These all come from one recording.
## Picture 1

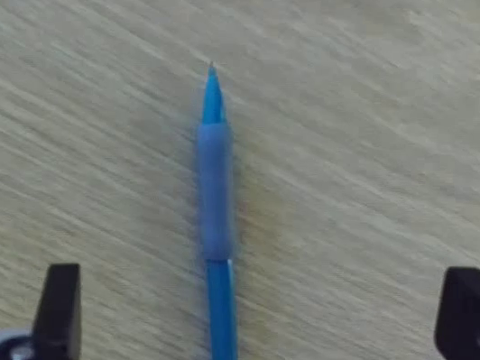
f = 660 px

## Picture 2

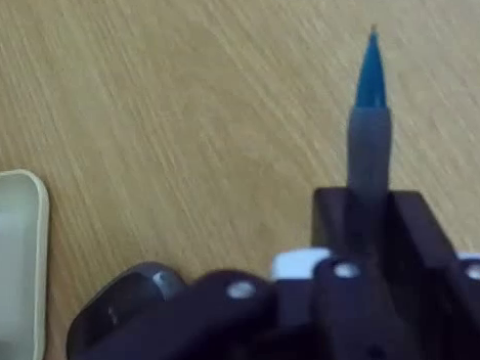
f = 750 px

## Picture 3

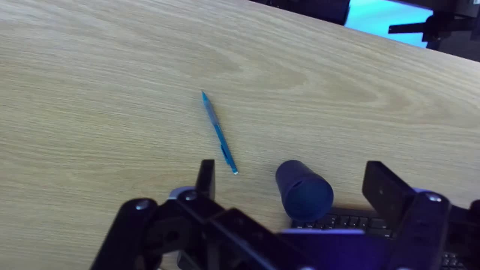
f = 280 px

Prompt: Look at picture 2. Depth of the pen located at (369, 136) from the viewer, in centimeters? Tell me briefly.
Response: Approximately 15.5 centimetres.

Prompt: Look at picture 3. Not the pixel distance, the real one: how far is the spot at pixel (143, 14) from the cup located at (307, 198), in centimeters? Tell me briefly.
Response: Looks like 34.0 centimetres.

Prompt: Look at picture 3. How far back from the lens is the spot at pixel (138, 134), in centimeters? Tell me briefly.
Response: Looks like 42.0 centimetres.

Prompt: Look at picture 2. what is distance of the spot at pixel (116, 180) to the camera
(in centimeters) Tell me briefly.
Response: 46.9 centimetres.

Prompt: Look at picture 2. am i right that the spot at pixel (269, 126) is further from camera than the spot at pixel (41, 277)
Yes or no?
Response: No.

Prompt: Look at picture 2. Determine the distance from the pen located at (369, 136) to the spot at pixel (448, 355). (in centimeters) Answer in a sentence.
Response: I'd say 4.7 centimetres.

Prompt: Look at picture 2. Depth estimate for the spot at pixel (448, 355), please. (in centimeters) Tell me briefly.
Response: Estimated at 13.1 centimetres.

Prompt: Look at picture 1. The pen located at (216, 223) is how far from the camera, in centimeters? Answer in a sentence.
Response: That's 18.6 centimetres.

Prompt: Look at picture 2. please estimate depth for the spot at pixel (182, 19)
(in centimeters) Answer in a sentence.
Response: I'd estimate 45.4 centimetres.

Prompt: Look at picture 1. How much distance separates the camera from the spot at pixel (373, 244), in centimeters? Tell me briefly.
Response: 21.4 centimetres, roughly.

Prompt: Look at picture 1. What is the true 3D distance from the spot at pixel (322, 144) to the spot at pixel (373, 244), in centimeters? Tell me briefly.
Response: 3.6 centimetres or so.

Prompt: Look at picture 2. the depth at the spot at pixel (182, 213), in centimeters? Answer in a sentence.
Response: The camera is 43.9 centimetres from the spot at pixel (182, 213).

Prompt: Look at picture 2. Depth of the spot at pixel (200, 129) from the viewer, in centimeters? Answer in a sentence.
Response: It's roughly 43.9 centimetres from the lens.

